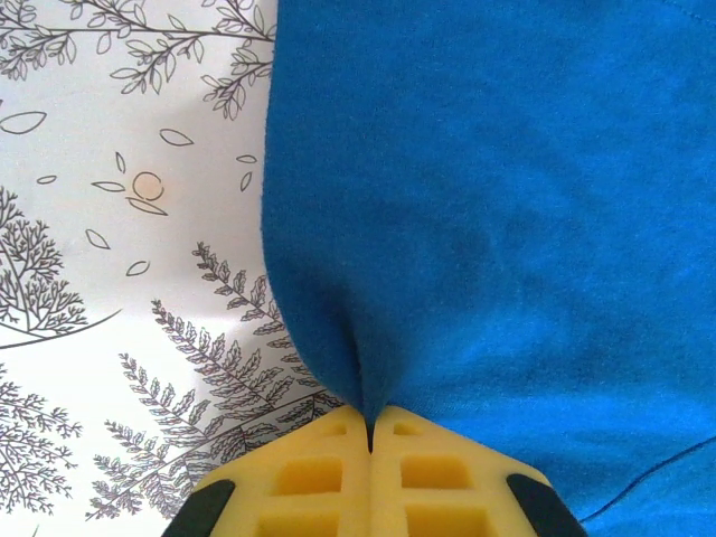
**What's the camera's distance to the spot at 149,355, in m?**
0.120

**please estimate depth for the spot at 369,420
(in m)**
0.084

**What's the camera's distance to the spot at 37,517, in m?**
0.127

